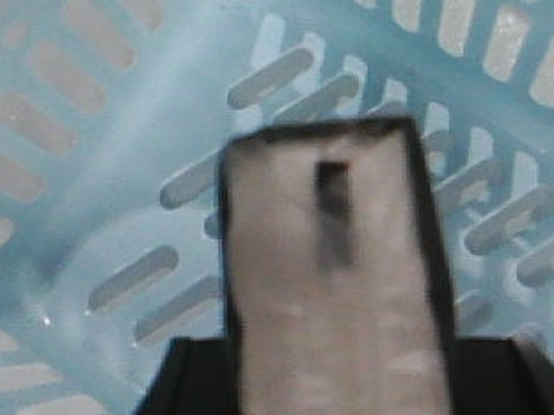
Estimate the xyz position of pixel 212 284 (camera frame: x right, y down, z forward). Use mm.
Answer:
(-24, 29, 333)

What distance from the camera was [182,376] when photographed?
0.342 ft

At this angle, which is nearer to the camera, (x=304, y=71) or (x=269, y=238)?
(x=269, y=238)

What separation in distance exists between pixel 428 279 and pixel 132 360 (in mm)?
258

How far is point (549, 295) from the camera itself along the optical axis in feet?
1.042

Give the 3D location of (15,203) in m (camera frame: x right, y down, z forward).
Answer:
(-0.092, -0.002, 0.318)

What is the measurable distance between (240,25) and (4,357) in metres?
0.154

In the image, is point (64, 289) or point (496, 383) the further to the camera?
point (64, 289)

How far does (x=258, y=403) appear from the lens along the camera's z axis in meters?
0.086

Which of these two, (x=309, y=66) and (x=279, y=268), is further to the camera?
(x=309, y=66)

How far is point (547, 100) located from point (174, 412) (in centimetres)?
23.9

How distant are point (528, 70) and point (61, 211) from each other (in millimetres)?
181

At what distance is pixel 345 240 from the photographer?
8.8cm

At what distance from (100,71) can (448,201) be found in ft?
0.453

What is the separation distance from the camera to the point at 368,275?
87 mm

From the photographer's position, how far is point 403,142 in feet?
0.301

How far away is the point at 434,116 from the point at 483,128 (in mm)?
20

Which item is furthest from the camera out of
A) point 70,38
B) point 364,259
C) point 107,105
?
point 107,105

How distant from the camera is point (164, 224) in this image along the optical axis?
0.341 metres

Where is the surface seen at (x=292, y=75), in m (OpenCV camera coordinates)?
(0.006, -0.053, 0.347)

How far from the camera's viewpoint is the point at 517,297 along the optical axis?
31.9cm

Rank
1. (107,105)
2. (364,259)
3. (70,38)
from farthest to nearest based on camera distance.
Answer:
1. (107,105)
2. (70,38)
3. (364,259)

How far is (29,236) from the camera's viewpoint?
0.334 metres
